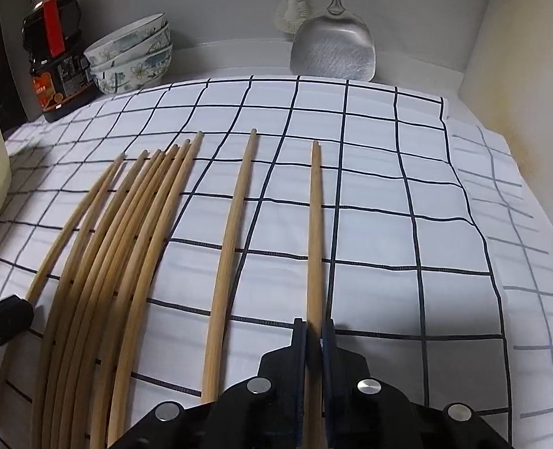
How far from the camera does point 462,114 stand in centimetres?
30.1

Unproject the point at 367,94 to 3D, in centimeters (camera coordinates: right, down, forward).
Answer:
(8.1, -12.6, 24.7)

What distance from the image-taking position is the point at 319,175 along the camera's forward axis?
0.194 m

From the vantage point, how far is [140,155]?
22.2cm

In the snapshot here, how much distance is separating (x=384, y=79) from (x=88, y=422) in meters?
0.464

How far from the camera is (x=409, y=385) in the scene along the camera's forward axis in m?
0.102

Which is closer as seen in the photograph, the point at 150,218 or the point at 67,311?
the point at 67,311

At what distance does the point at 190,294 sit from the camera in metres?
0.139

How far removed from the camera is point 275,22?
0.325 m

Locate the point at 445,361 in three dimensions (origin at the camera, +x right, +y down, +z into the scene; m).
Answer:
(0.077, 0.062, 0.106)

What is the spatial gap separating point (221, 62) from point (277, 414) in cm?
43.2

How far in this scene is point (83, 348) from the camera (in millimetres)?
113

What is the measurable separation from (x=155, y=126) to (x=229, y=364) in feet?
0.766

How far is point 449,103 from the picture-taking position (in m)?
0.320

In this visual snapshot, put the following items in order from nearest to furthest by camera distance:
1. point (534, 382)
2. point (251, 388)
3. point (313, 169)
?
point (251, 388), point (534, 382), point (313, 169)

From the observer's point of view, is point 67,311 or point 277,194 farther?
point 277,194

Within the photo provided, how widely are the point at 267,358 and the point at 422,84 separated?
0.417 metres

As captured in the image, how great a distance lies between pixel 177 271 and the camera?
14.8cm

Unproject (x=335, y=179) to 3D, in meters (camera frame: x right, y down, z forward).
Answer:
(0.039, -0.031, 0.190)

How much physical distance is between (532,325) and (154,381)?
0.670 ft

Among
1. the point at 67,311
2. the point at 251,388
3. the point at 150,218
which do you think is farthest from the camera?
the point at 150,218

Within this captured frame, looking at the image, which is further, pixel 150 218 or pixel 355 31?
pixel 355 31

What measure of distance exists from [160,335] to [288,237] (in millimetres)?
85
